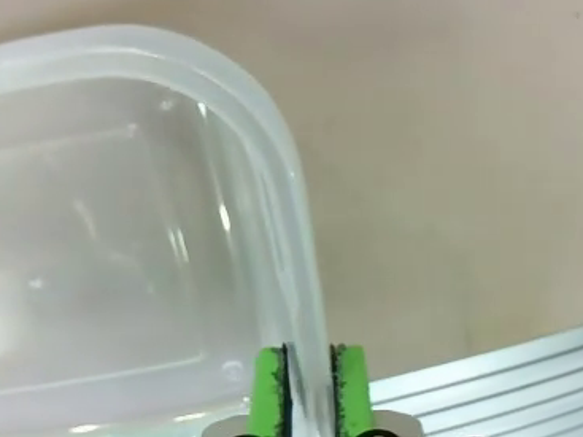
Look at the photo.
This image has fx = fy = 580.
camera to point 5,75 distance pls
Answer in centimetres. 18.2 cm
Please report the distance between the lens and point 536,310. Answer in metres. 0.256 m
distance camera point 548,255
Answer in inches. 9.5 in
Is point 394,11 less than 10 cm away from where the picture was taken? no
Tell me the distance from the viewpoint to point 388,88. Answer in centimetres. 20.0 cm
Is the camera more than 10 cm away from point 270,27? yes
